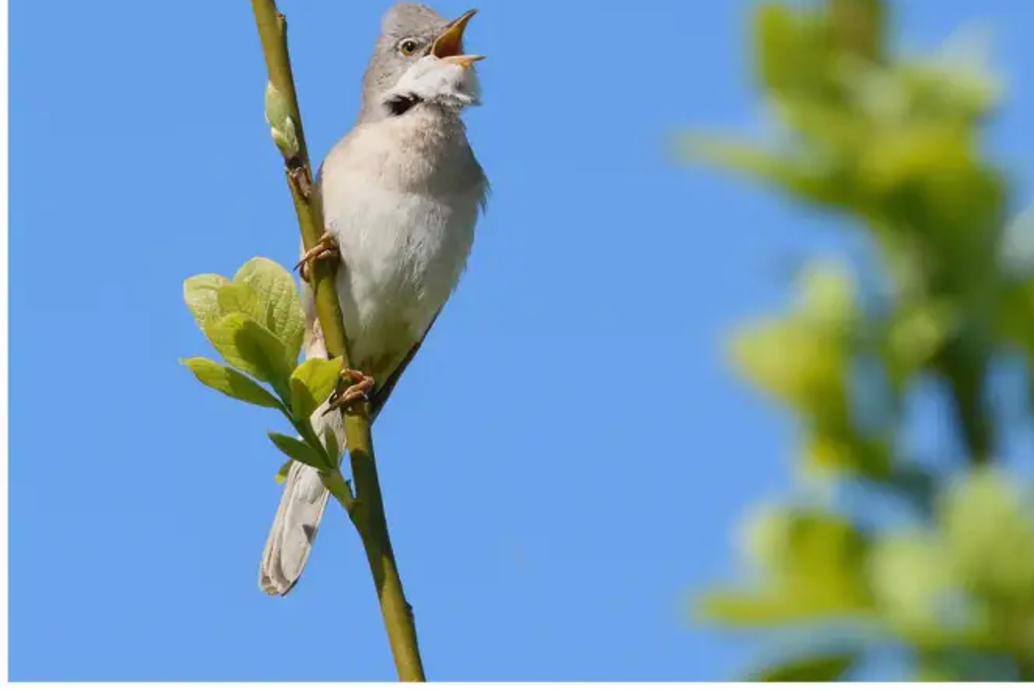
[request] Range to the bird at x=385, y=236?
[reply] ~49.6 centimeters
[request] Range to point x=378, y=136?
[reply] ~50.1 centimeters
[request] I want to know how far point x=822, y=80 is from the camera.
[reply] ~17.7 centimeters
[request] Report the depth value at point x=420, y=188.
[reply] ~50.1 centimeters
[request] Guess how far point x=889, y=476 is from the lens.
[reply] ~17.8 centimeters
